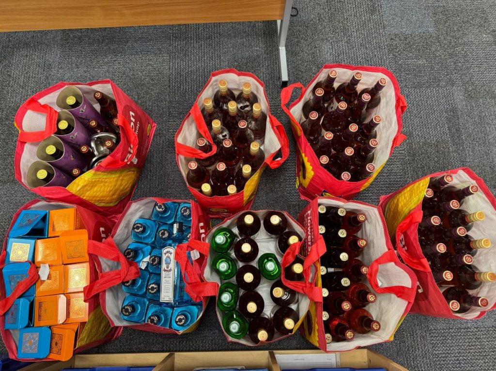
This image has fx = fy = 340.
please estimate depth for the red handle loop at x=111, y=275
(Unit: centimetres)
around 92.5 cm
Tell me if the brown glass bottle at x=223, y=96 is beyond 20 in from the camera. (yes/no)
yes
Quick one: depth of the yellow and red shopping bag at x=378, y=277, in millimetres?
around 1009 mm
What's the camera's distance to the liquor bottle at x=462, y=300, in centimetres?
around 94.3 cm
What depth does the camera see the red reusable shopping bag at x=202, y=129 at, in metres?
around 0.984 m
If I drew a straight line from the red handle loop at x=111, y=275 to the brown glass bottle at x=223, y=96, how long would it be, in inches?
around 24.1 in
